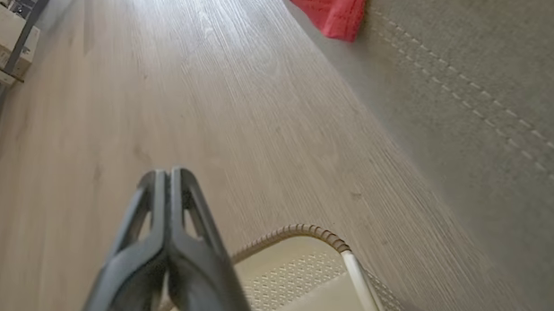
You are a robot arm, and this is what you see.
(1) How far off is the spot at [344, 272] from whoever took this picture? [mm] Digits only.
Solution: 489
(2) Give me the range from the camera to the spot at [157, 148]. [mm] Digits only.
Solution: 1000
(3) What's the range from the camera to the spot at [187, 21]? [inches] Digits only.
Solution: 45.6
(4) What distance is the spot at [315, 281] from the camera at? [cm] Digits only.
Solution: 50.2
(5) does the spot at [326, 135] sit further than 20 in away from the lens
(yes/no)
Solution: yes
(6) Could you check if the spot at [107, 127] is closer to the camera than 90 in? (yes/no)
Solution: yes
